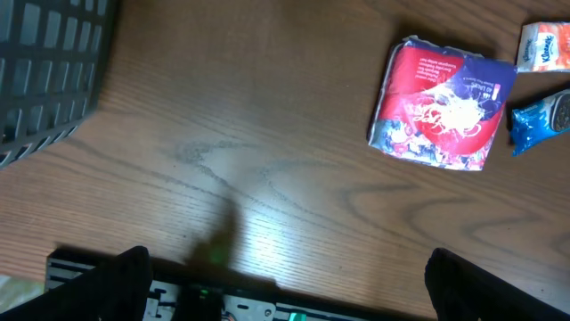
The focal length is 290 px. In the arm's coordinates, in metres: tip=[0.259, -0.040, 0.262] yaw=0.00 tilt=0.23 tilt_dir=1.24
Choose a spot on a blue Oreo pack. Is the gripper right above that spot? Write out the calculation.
Blue Oreo pack: pixel (541, 121)
Where the gripper would land: (269, 136)
Offset right in the image: about 0.330 m
Offset up in the image: about 0.024 m
Image right, in the arm's axes = (cos(yaw), sin(yaw)) = (cos(0.00), sin(0.00)) = (1.000, 0.000)
Image up, in the arm's axes = (-sin(yaw), cos(yaw)) = (0.000, 1.000)
Move = offset right * image right + offset up * image up = 0.330 * (1.000, 0.000) + 0.024 * (0.000, 1.000) = (0.330, 0.024) m
Target = tip + move = (0.259, -0.040) + (0.330, 0.024) = (0.589, -0.016) m
Length of the move = sqrt(0.330^2 + 0.024^2) = 0.331 m
Lined up (within 0.02 m)? 0.331 >= 0.02, so no
